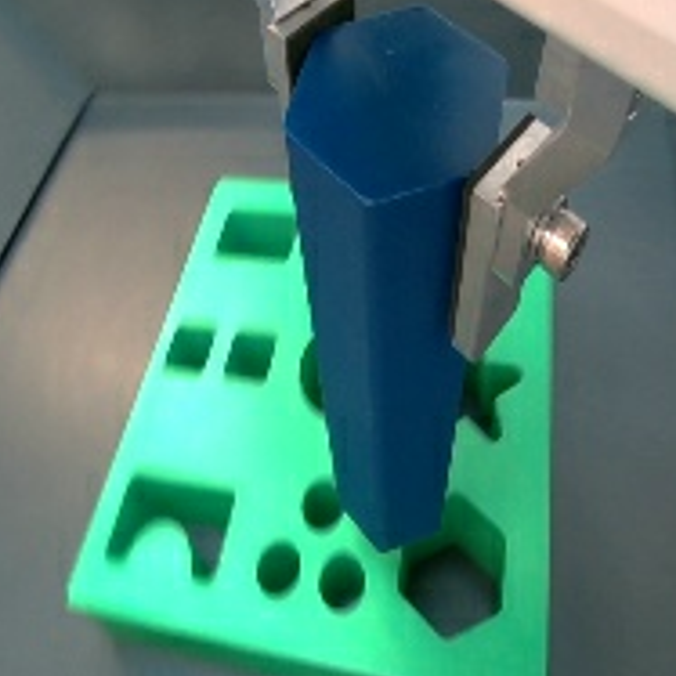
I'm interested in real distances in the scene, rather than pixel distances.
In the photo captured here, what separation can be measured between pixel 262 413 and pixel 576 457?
185 millimetres

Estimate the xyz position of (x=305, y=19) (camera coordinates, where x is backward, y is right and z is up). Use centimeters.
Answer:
(-13.2, -0.7, 5.5)

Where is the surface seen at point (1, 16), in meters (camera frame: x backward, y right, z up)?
(-0.542, -0.312, 0.225)

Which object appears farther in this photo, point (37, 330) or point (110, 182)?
point (110, 182)

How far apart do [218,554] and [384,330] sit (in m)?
0.228

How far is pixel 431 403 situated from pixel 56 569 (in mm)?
282

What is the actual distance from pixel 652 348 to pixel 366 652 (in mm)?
239

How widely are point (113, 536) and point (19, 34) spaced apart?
0.426 m

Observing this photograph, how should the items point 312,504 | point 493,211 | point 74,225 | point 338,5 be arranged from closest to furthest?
point 493,211, point 338,5, point 312,504, point 74,225

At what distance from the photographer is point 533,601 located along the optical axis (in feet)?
0.813

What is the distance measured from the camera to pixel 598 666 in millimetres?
275

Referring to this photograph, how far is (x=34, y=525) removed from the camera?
0.361 meters

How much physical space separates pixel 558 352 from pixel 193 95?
0.387 meters

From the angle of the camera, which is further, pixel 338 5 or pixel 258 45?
pixel 258 45

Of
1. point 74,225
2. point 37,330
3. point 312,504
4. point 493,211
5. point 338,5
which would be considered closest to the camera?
point 493,211

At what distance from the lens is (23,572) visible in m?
0.347

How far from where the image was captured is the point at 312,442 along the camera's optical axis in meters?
0.302

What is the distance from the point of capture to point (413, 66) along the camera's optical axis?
12.6 cm

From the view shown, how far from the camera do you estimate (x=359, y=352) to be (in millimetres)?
143

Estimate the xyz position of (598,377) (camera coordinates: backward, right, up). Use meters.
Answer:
(-0.349, 0.166, -0.019)

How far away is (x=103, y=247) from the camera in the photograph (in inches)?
18.56

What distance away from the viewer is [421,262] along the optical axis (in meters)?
0.122

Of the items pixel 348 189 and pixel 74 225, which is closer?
pixel 348 189
